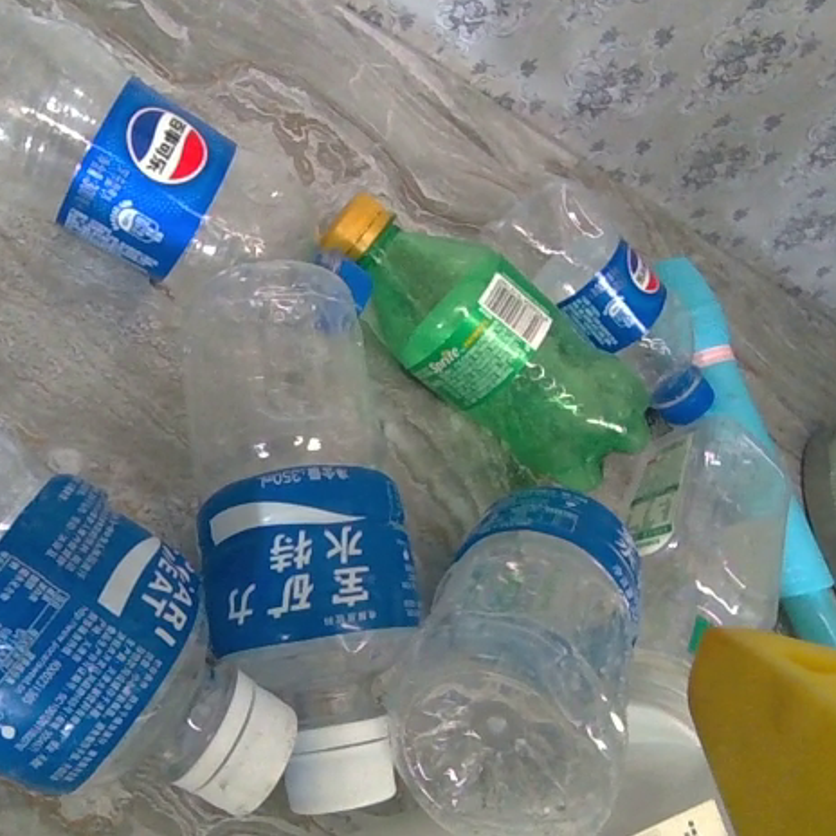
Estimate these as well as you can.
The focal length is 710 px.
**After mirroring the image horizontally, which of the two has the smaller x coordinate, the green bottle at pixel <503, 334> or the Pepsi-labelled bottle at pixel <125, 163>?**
The green bottle

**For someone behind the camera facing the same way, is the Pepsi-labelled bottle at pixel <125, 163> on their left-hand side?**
Yes

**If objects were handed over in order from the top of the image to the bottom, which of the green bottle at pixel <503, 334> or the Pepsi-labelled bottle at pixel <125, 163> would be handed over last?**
The green bottle

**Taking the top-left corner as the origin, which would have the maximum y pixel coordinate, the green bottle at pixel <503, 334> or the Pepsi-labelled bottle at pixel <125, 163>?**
The green bottle

